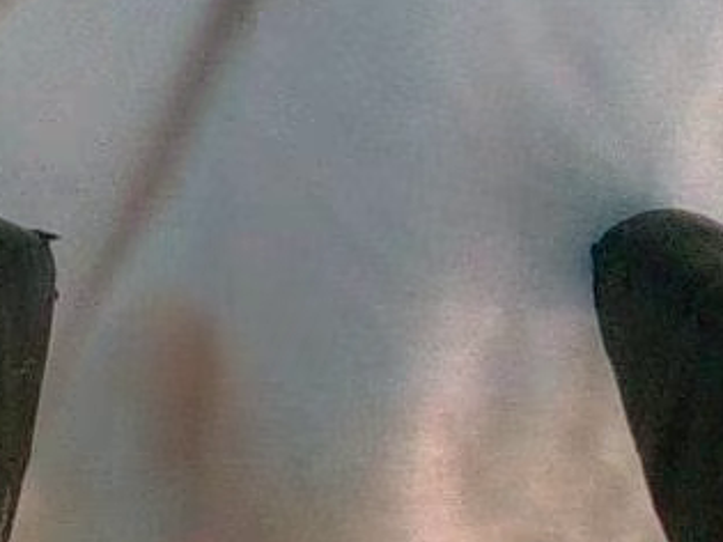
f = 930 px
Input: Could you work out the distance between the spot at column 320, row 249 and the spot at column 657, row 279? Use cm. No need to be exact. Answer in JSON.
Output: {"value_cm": 3}
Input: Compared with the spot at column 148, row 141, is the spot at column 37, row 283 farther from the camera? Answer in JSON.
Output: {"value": false}
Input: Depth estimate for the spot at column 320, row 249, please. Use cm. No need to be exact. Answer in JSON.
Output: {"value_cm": 10}
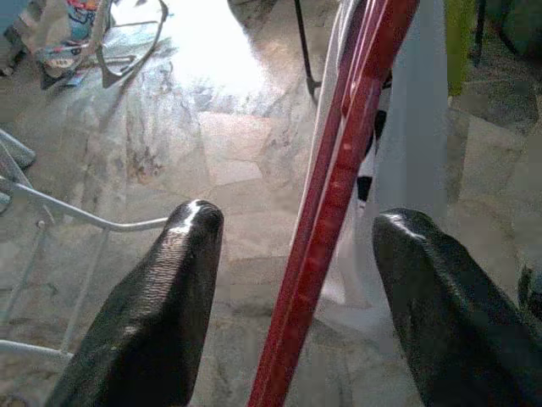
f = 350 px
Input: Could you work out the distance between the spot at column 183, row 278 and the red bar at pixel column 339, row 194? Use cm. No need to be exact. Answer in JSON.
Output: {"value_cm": 5}
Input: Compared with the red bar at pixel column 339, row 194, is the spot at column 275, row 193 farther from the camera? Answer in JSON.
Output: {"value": true}
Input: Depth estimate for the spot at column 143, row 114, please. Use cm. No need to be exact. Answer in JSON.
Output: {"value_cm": 134}
